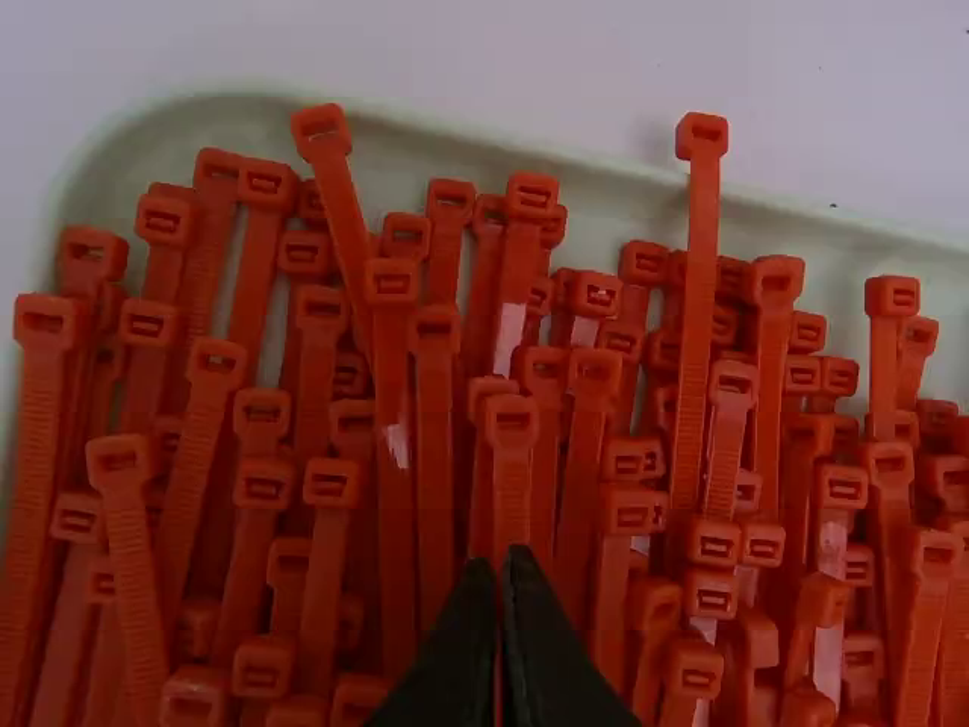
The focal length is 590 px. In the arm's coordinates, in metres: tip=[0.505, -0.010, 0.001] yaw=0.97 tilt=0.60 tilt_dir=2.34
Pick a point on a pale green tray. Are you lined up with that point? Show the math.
Pale green tray: at (604, 182)
Where the gripper would land if lowered straight down: (493, 572)
Gap right in the image ≈ 0.023 m
Gap up in the image ≈ 0.074 m
Image right, in the arm's axes = (cos(yaw), sin(yaw)) = (cos(0.97), sin(0.97)) = (0.565, 0.825)
Image up, in the arm's axes = (-sin(yaw), cos(yaw)) = (-0.825, 0.565)
Move = gap right · image right + gap up · image up = 0.023 · (0.565, 0.825) + 0.074 · (-0.825, 0.565) = (-0.048, 0.061) m
Goal = tip + move = (0.505, -0.010) + (-0.048, 0.061) = (0.457, 0.051) m
Length of the move = √((-0.048)² + 0.061²) = 0.078 m
Lined up (within 0.02 m)? 0.078 ≥ 0.02, so no
